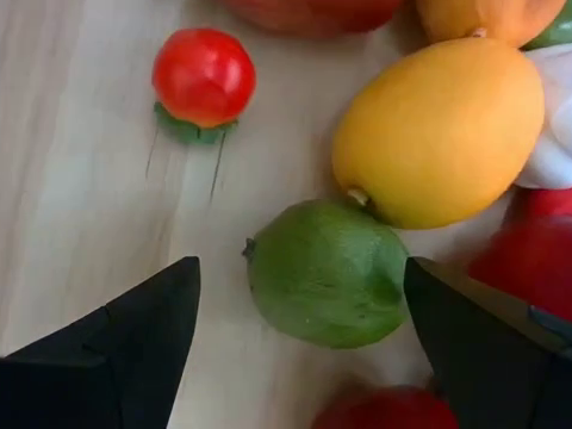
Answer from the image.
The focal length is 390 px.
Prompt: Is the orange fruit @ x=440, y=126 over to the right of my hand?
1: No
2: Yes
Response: 2

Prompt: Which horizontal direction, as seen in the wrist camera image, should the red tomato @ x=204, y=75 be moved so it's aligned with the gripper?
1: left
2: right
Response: 2

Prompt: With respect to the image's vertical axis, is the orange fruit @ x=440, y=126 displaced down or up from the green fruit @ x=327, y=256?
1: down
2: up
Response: 2

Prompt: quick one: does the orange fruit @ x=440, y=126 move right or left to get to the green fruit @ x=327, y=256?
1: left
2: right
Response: 1

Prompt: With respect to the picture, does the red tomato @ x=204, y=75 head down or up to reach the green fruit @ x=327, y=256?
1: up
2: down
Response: 2

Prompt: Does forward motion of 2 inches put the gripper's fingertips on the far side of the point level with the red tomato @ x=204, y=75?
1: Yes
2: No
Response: 1

